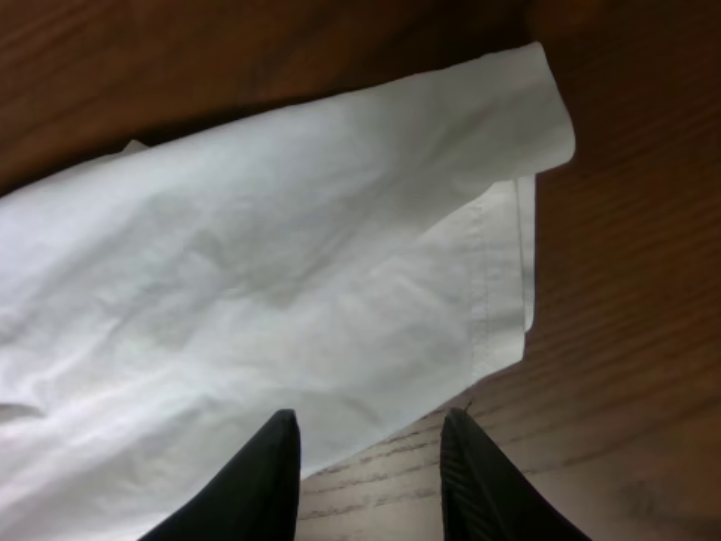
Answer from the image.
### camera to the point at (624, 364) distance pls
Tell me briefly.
I'd say 19.2 cm.

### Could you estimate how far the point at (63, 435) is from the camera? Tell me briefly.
23.6 cm, roughly.

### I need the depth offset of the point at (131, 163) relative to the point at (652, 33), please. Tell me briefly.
3.7 cm behind.

